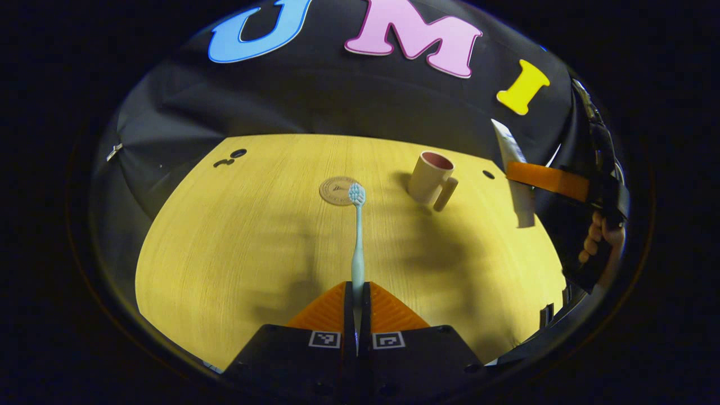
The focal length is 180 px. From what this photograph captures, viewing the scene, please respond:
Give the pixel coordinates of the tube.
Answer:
(505, 144)

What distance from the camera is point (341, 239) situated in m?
0.291

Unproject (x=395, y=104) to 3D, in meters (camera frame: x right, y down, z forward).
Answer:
(0.106, -0.346, 0.454)

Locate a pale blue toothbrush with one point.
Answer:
(358, 242)

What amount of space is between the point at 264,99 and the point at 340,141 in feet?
0.963

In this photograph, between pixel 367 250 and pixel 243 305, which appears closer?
pixel 243 305

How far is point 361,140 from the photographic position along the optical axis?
22.27 inches

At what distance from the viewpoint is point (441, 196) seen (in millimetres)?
316

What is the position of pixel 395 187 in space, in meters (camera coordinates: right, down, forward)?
(0.083, -0.052, 0.413)

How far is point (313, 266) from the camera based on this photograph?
9.76 inches

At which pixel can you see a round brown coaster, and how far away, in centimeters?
[336, 190], 37.7 centimeters

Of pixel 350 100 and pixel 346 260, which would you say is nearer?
pixel 346 260

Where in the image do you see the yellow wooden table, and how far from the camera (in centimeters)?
(242, 237), 25.6 centimeters

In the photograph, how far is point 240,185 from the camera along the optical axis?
34.1cm

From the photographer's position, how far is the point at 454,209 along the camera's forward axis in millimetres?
385

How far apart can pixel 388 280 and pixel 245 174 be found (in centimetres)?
40.5

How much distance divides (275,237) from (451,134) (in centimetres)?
63.4

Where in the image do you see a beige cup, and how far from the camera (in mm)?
[429,177], 331 mm

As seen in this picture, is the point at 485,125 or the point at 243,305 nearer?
the point at 243,305

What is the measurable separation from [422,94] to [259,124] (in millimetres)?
520

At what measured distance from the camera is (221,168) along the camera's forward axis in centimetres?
37.3

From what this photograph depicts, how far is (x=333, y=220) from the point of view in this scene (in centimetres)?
31.8
